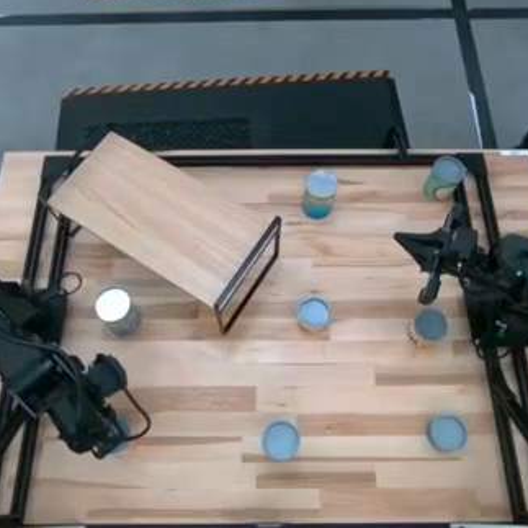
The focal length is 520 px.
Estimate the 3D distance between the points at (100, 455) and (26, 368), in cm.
20.1
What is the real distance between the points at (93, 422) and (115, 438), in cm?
10.4
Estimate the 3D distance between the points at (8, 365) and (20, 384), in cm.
3.0
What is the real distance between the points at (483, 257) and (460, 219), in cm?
7.4
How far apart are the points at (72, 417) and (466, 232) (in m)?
0.645
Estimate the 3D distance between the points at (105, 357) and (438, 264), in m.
0.576
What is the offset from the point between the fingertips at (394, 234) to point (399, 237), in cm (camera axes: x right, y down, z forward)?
0.6, 0.6, -1.0
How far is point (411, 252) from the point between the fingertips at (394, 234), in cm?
4.2
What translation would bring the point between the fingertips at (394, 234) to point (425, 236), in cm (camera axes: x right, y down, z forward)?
4.9, 0.3, -1.8
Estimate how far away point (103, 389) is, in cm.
82.2
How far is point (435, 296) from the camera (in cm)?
84.6
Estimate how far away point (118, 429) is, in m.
0.812
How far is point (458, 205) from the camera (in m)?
0.903
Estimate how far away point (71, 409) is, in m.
0.710
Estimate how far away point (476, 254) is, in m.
0.869
